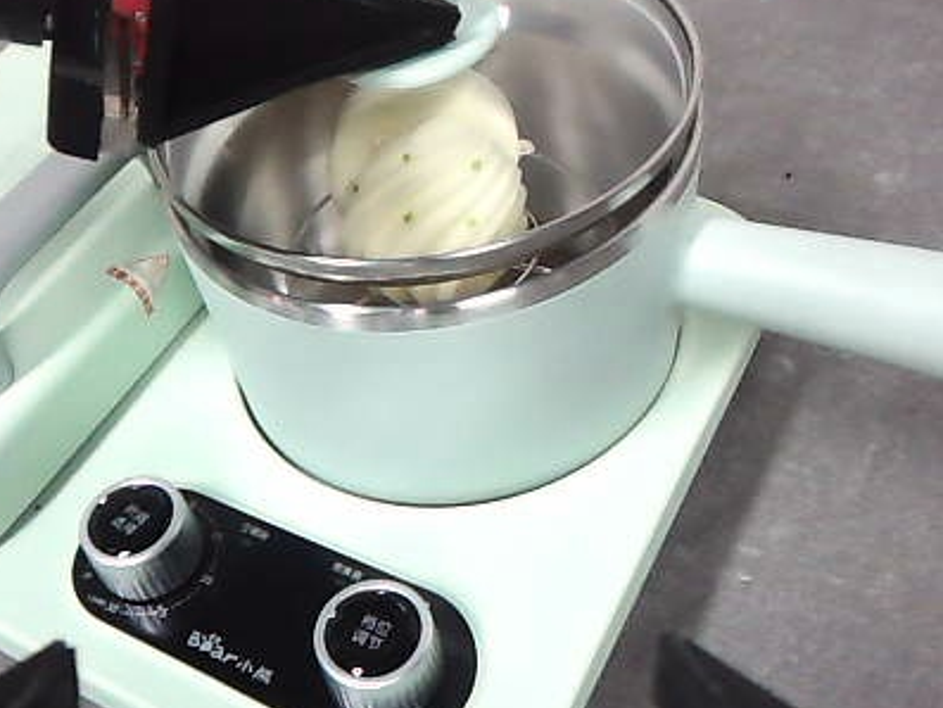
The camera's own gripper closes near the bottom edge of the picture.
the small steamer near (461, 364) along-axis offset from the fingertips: 164 millimetres
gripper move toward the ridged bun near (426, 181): 19 millimetres to the right; 23 millimetres up; 215 millimetres forward
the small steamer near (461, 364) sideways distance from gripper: 26 millimetres to the right
